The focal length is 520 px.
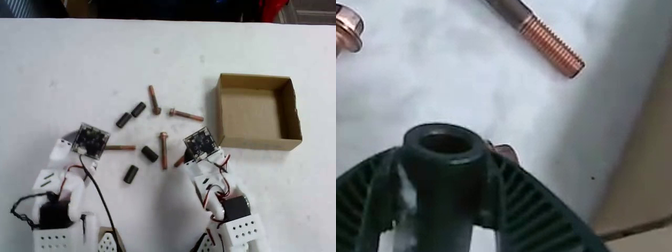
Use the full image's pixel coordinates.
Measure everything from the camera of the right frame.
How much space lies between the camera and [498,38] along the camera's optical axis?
7.95 inches

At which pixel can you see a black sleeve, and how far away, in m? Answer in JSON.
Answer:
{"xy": [438, 225], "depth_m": 0.115}

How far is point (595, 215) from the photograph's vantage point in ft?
0.607

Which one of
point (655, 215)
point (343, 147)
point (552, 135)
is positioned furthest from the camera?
point (552, 135)

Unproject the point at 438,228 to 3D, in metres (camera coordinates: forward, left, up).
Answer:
(0.116, 0.015, -0.023)

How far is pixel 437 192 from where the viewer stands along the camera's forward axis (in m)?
0.112

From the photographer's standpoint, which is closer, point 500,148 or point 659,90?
point 500,148

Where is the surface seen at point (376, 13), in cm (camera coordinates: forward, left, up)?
(19.1, 4.8, 4.3)

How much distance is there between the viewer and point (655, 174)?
0.161m

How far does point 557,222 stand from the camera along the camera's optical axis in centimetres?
10.3

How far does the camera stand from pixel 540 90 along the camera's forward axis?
0.653 ft

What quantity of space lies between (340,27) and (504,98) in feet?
0.211

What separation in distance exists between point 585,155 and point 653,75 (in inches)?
1.93

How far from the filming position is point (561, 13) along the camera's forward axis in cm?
21.4

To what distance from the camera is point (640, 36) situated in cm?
22.1

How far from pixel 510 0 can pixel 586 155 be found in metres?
0.065

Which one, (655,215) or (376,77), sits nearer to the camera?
(655,215)
